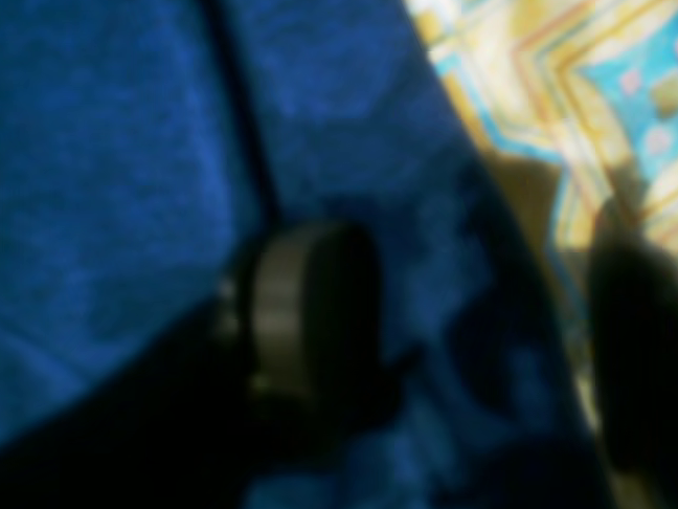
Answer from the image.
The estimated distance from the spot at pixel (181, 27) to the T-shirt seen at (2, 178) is 0.04 meters.
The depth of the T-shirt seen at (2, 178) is 0.11 meters.
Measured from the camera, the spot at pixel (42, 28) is 0.10 meters away.
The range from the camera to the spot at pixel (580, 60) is 0.10 meters.
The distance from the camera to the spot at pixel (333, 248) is 0.09 meters.
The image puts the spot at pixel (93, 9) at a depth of 0.10 meters.
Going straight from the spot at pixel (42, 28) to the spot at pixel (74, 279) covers 0.04 meters.
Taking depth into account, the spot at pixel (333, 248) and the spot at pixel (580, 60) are 0.05 meters apart.
